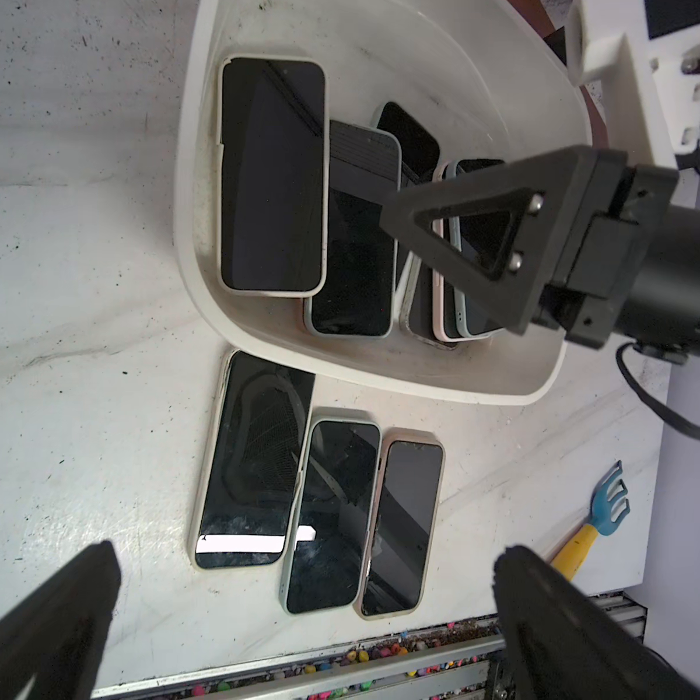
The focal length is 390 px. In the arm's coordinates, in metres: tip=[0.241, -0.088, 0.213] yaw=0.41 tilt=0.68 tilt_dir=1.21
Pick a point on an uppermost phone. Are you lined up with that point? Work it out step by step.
Uppermost phone: pixel (272, 88)
Spot straight below the gripper: (167, 424)
Gap right in the picture ≈ 0.060 m
Gap up in the picture ≈ 0.210 m
Picture right, in the arm's axes = (cos(yaw), sin(yaw)) = (cos(0.41), sin(0.41)) = (0.917, 0.399)
Picture up, in the arm's axes = (-sin(yaw), cos(yaw)) = (-0.399, 0.917)
Move = gap right · picture right + gap up · picture up = 0.060 · (0.917, 0.399) + 0.210 · (-0.399, 0.917) = (-0.029, 0.217) m
Target = tip + move = (0.241, -0.088) + (-0.029, 0.217) = (0.212, 0.129) m
Distance to move = √((-0.029)² + 0.217²) = 0.219 m
Lined up (within 0.02 m)? 0.219 ≥ 0.02, so no
